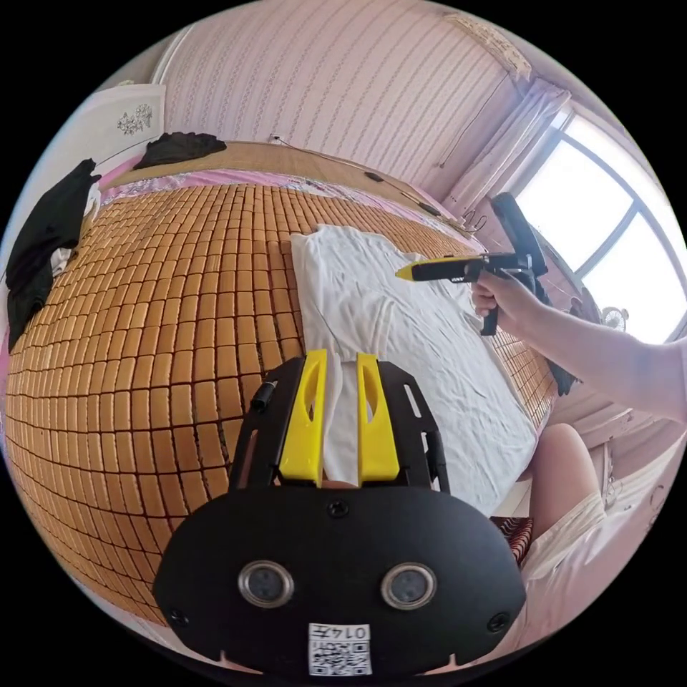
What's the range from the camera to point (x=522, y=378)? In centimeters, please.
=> 44.6 cm.
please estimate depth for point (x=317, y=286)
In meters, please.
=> 0.298 m.
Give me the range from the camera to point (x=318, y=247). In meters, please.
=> 0.355 m.
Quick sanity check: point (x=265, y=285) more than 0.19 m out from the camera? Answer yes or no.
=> Yes.
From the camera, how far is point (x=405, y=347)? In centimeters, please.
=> 30.7 cm.
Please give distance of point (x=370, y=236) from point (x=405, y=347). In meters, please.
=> 0.320 m.
